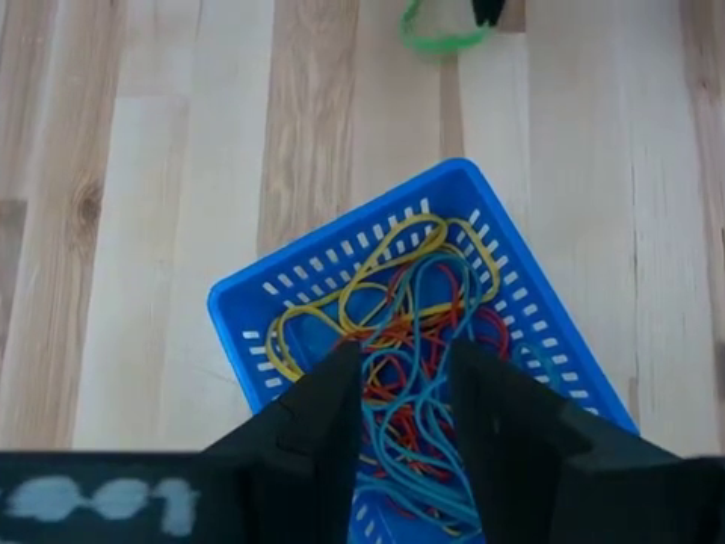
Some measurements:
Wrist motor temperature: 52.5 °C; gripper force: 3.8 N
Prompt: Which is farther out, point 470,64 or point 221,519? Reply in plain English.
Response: Of point 470,64 and point 221,519, the camera is farther from point 470,64.

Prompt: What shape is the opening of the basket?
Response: Rectangular with rounded corners

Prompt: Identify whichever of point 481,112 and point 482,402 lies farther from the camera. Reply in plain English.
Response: Between point 482,402 and point 481,112, the one that lies farther from the camera is point 481,112.

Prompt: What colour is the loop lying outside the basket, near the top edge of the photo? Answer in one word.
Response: Green

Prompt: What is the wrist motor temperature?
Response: The wrist motor temperature is 52.5 °C.

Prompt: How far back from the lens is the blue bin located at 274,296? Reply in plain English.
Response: The blue bin located at 274,296 lies at roughly 0.207 m from the camera.

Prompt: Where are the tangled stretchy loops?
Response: In the basket

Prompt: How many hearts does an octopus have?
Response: An octopus has three hearts.

